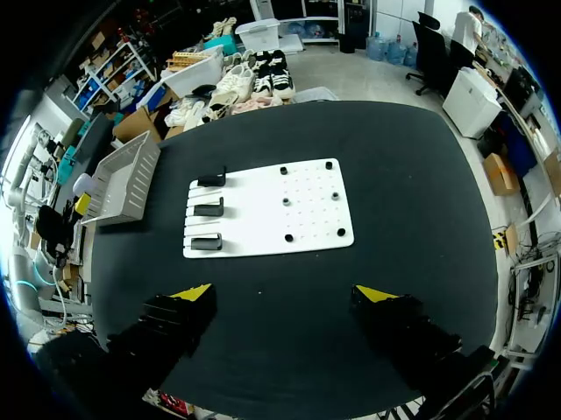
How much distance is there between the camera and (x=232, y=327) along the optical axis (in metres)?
0.263

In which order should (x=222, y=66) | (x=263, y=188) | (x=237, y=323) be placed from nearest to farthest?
(x=237, y=323)
(x=263, y=188)
(x=222, y=66)

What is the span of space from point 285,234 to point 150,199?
36.1cm

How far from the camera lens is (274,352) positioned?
0.794ft

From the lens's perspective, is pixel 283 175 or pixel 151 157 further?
pixel 151 157

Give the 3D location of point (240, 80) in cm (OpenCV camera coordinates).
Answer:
(-22.6, -72.5, 73.6)

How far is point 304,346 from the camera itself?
23.9 centimetres

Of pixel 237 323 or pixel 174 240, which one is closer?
pixel 237 323

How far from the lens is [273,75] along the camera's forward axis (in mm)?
703

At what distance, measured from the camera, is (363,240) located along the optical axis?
0.904 ft

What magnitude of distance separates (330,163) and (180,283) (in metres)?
0.356

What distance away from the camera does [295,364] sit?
231 mm

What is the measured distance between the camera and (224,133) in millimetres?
396

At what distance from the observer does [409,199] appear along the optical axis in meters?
0.281

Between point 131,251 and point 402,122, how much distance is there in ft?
2.446

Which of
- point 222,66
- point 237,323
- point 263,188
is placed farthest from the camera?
point 222,66

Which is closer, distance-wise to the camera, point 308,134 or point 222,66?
point 308,134

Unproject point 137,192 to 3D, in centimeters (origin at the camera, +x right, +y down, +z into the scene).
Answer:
(-35.8, -6.6, 34.3)

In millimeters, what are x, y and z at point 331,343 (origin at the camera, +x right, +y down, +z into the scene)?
(74, 193, 234)

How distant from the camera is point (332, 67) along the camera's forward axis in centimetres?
163.5

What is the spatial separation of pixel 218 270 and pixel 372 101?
52.5 cm

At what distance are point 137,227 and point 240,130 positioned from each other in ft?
1.161

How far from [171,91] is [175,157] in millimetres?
1915
